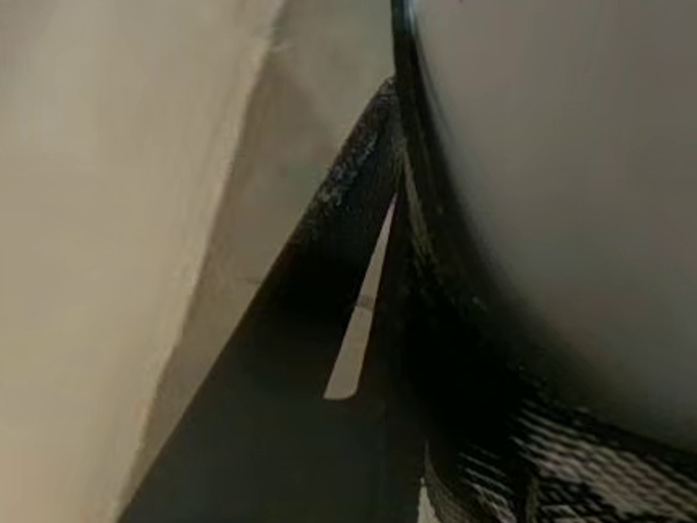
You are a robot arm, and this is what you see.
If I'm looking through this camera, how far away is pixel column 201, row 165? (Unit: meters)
0.405 meters.
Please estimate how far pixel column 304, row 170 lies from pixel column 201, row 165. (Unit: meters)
0.038 meters.
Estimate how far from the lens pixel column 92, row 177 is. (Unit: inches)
15.2 inches.
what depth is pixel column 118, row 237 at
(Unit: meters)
0.392 meters.
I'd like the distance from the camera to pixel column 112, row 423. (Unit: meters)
0.396 meters.
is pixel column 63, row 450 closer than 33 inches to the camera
Yes.
